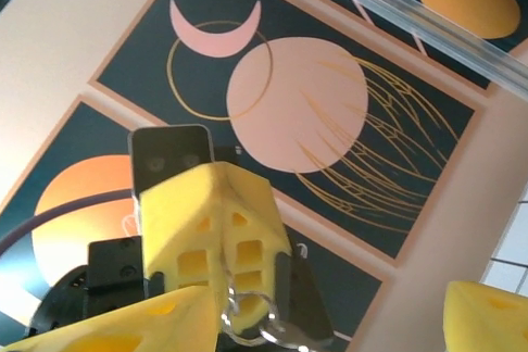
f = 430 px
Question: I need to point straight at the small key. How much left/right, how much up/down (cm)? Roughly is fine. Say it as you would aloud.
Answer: Two centimetres left, then eight centimetres down.

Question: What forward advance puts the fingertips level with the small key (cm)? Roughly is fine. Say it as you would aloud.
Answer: Five centimetres.

